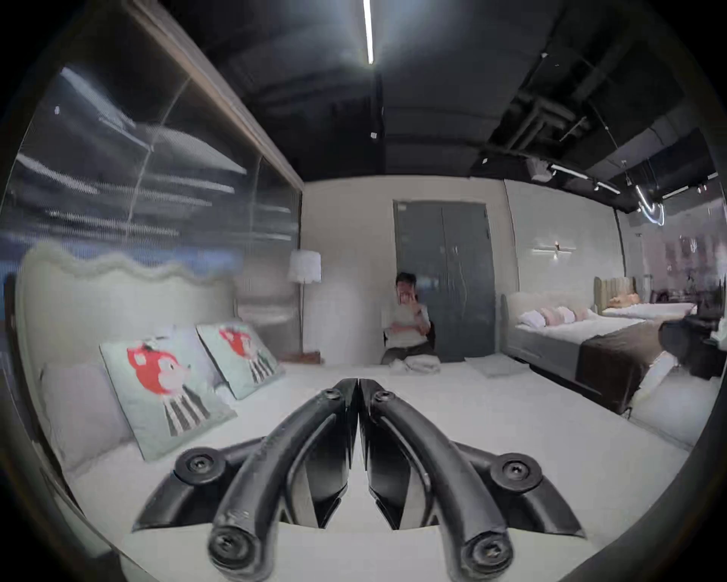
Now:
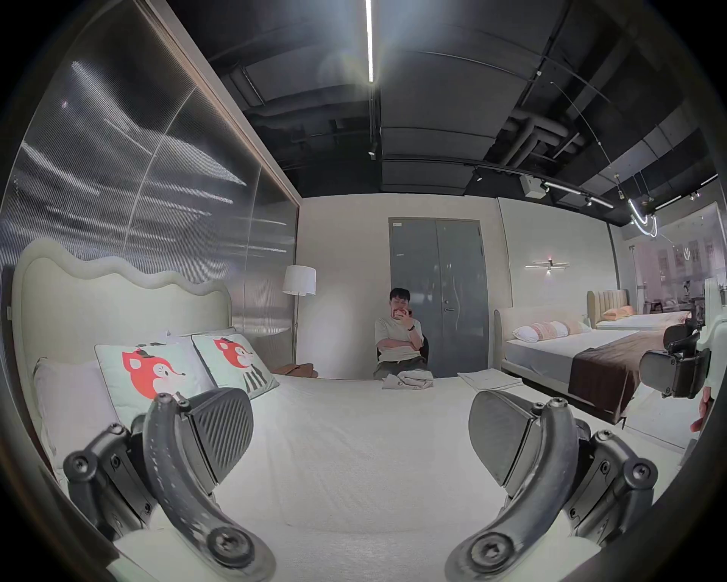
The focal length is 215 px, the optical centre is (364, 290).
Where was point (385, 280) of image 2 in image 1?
[391, 265]
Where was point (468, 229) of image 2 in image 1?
[474, 212]
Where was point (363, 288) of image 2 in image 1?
[368, 272]
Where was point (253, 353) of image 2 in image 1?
[259, 342]
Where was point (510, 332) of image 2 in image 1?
[517, 317]
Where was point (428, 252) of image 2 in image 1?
[434, 236]
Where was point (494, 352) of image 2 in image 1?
[501, 338]
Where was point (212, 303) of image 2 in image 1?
[216, 294]
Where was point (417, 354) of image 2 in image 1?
[424, 339]
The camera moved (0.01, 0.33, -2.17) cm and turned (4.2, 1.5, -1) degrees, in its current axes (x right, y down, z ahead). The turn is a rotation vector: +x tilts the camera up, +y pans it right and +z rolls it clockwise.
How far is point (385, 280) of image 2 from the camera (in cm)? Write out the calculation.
Match in image 1: (391, 265)
Lens distortion: small
Without the rotation = (391, 265) rotated by (-4.2, -1.5, 1) degrees = (385, 281)
Parallax in y = 281 - 280 = 1 px, too small to triangulate
Depth ≈ 295.8 cm
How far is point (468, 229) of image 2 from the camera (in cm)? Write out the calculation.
Match in image 1: (474, 212)
Lens distortion: too large to triangulate
Depth ≈ 296.1 cm
